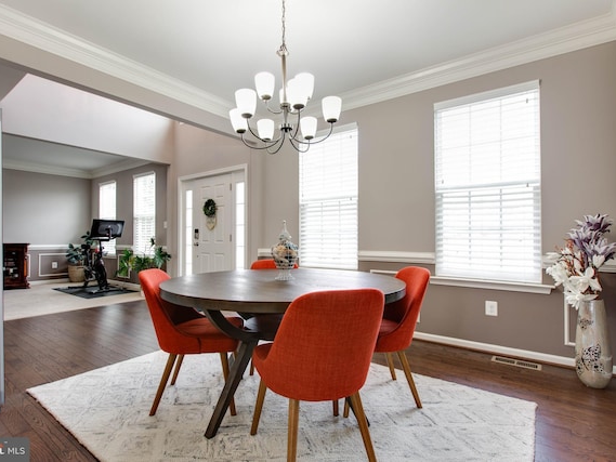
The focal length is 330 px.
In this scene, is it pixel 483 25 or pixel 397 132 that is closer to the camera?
pixel 483 25

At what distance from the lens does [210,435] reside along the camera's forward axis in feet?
5.45

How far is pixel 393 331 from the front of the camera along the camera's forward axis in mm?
1860

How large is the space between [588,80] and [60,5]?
12.9ft

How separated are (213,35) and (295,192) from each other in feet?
6.51

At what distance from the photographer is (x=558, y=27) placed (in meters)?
2.58

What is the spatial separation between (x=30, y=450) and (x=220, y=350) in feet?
3.21

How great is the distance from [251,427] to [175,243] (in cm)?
453

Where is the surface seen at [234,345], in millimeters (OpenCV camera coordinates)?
(-415, 645, 1827)

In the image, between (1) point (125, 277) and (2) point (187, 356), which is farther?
(1) point (125, 277)

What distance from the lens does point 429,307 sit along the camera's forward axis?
3.22m

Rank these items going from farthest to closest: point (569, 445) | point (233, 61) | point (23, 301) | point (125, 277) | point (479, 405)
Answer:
1. point (125, 277)
2. point (23, 301)
3. point (233, 61)
4. point (479, 405)
5. point (569, 445)

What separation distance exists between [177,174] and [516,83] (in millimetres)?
5142

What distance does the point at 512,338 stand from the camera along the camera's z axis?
9.22 ft

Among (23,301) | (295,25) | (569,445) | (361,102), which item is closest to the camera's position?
(569,445)

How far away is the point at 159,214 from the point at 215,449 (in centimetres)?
525

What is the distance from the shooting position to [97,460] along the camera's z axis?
149 centimetres

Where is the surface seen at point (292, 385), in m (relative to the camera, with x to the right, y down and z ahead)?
(-0.06, 0.61, 1.28)

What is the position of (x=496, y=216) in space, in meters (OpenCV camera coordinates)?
(1.66, -0.12, 2.92)

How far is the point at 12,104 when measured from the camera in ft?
13.8

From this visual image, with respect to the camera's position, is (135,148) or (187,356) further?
(135,148)

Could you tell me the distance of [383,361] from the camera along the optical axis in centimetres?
274

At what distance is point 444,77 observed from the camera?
10.3 feet
